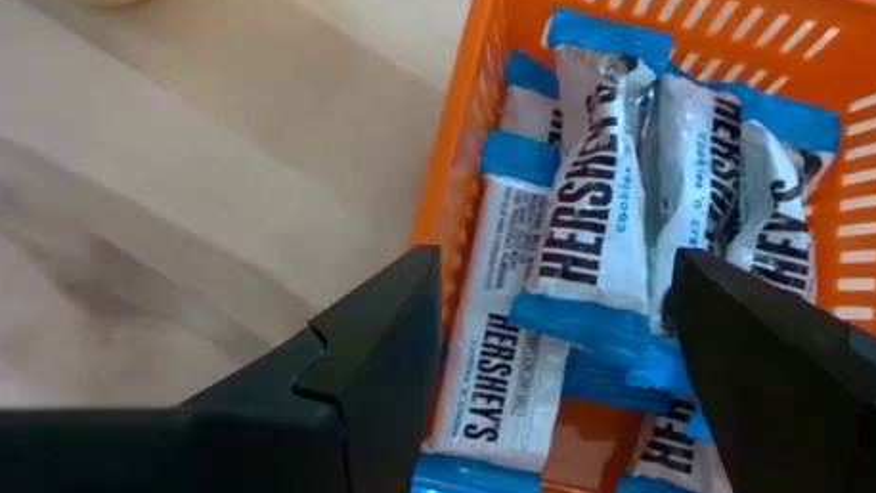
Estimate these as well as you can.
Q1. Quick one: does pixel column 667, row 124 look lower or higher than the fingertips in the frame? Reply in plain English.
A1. In the frame, pixel column 667, row 124 appears higher than the fingertips.

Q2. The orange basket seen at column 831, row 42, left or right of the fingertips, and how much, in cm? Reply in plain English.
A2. The lateral shift required before the jaws line up with the orange basket is 7.3 cm to the right.

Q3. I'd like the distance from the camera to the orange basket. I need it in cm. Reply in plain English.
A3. Seen from the camera, the orange basket lies at a depth of 16.4 cm.

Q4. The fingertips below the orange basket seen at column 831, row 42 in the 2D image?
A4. Yes.

